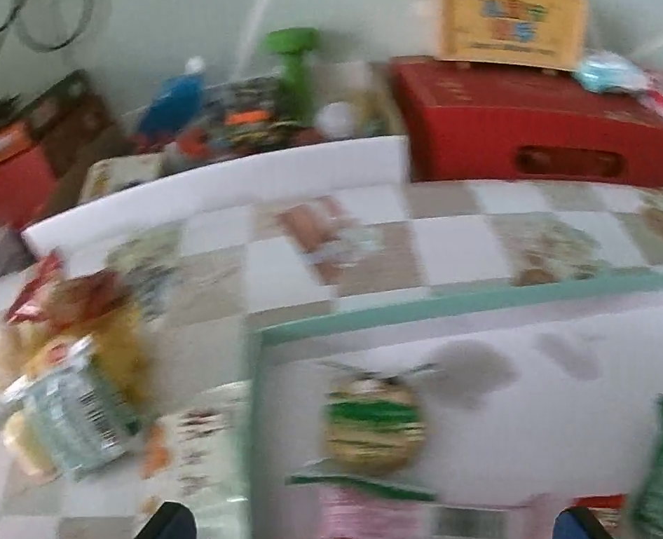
The point at [629, 380] has a depth from the camera of 204 mm.
As the crow flies, the point at [103, 153] to the point at [72, 159] is 60 mm.
The z-distance from the camera to the point at [103, 153] is 582 mm.
The straight-line distance between the point at [279, 454] and the point at [399, 332] is 97 mm.
The camera sees the point at [310, 98] at a depth of 618 mm.
Between the point at [279, 454] and the point at [72, 159], the one more in the foreground is the point at [279, 454].
